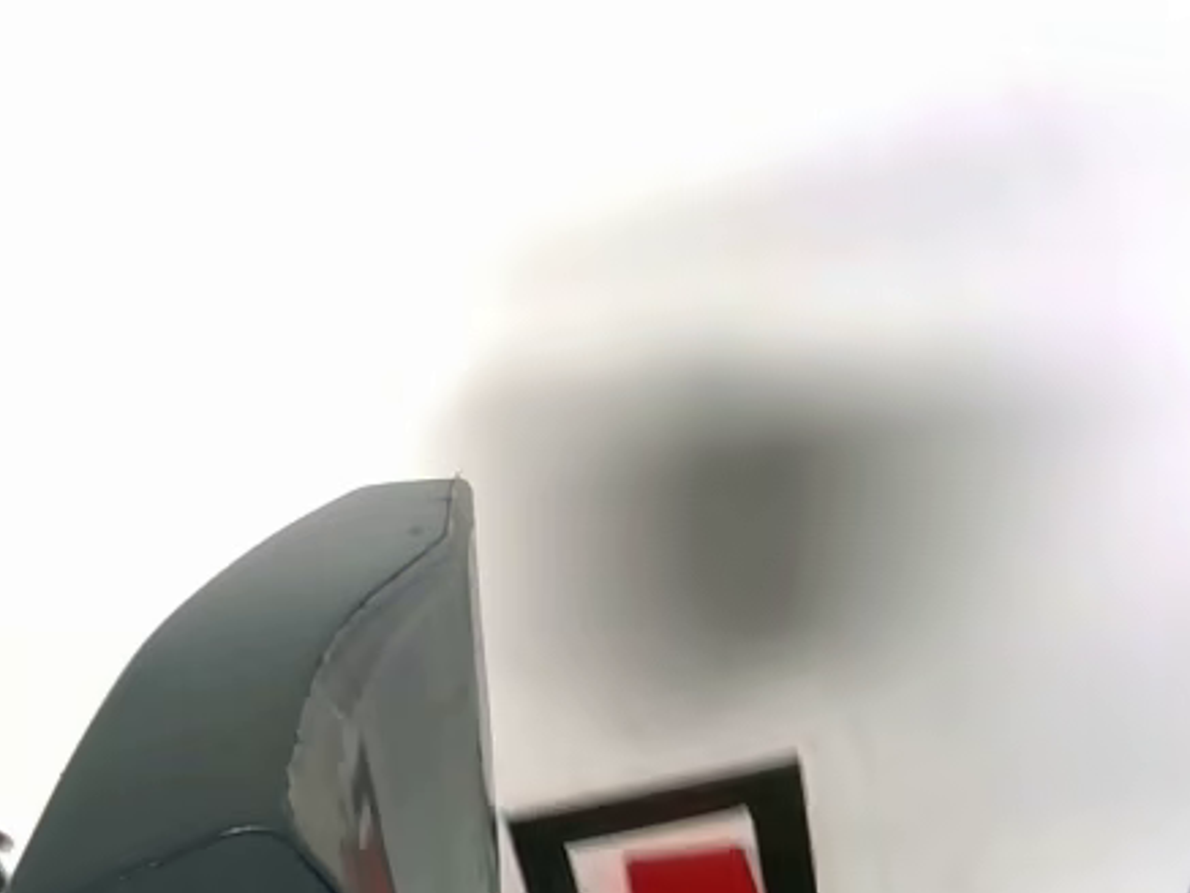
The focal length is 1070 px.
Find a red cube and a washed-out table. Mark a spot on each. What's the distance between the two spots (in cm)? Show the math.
Red cube: at (695, 883), depth ~ 36.1 cm
Washed-out table: at (6, 344), depth ~ 28.5 cm
Difference in the image plane ~ 26.2 cm
Depth difference = 36.1 - 28.5 = 7.6 cm
Straight-line distance = sqrt(difference in the image plane**2 + depth difference**2) = sqrt(26.2**2 + 7.6**2) = 27.3 cm
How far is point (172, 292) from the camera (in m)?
0.28
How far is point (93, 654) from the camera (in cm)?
32.5
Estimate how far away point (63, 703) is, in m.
0.33
